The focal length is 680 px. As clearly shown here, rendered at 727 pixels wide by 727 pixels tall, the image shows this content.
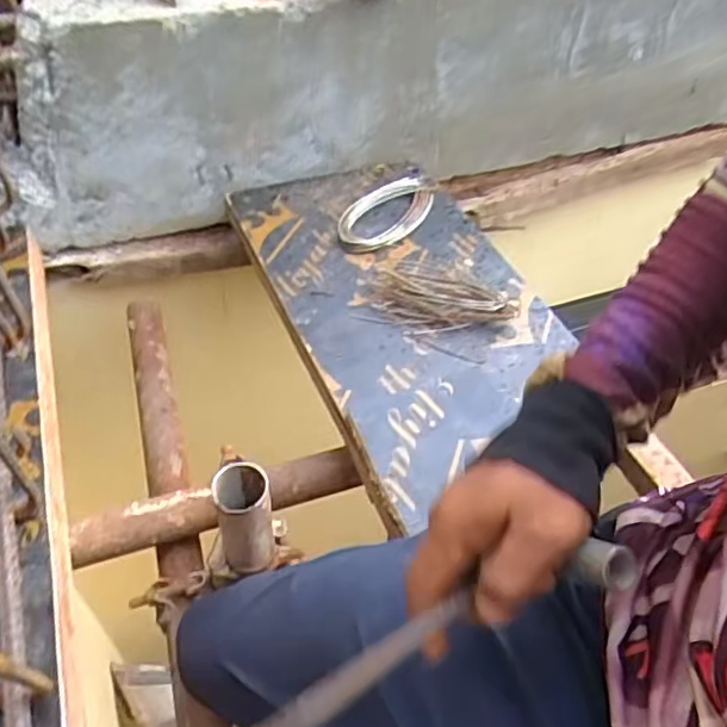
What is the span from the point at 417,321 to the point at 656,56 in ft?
2.294

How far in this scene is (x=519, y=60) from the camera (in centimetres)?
101.1

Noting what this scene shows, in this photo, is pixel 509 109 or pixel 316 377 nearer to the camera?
pixel 316 377

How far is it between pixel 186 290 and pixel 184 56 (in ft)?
1.052

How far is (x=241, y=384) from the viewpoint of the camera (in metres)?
1.113

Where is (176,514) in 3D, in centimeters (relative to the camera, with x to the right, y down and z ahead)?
(-18.6, 15.0, 67.3)

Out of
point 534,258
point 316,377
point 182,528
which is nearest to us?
point 182,528

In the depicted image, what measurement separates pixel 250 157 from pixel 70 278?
0.315m

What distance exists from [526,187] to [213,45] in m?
0.590

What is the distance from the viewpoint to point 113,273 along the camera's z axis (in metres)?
0.995

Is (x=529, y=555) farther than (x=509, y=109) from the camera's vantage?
No

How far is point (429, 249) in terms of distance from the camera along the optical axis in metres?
0.900

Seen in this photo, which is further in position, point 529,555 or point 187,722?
point 187,722

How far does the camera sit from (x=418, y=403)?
2.282 ft

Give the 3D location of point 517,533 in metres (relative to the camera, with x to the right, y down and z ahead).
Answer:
(0.073, 0.080, 0.318)

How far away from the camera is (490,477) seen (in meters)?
0.339

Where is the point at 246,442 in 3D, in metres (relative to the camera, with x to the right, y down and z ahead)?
(-0.204, 0.138, 1.172)

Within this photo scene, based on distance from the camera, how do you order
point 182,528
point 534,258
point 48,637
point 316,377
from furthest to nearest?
1. point 534,258
2. point 316,377
3. point 182,528
4. point 48,637

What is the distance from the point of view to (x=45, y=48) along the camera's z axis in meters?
0.797

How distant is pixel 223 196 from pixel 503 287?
43.1 cm

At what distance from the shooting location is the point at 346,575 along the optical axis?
51.0 cm

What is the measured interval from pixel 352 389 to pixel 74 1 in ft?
1.942

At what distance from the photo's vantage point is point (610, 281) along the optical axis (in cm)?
152.7
